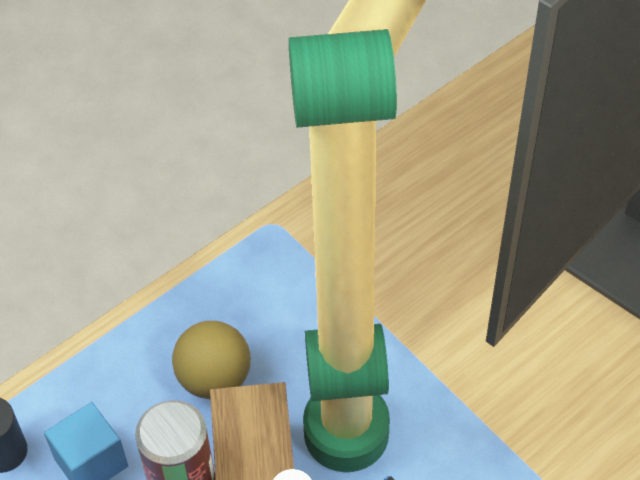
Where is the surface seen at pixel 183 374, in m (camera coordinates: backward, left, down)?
(-1.159, 0.113, 0.112)

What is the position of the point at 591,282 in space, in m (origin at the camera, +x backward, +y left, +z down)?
(-1.250, -0.243, 0.038)

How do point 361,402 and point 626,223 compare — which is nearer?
point 361,402

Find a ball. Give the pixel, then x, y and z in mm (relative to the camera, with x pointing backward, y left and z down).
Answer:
[210, 358], at (-1149, 90, 98)

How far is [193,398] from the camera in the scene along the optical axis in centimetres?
119.9

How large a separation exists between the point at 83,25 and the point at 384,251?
129.7 cm

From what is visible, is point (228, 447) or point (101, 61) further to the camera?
point (101, 61)

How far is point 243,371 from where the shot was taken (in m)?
1.167

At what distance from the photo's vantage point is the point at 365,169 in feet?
2.874

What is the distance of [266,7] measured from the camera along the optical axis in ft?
8.028

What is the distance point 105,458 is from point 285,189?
1128 millimetres

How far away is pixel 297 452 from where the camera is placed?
3.834 feet

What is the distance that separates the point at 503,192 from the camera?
1.320 meters

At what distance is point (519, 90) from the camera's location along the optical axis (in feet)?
4.565

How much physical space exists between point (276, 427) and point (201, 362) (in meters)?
0.095

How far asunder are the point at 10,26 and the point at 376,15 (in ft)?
5.590

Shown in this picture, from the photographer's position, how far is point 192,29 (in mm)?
2420

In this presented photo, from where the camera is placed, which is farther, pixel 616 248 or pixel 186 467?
pixel 616 248
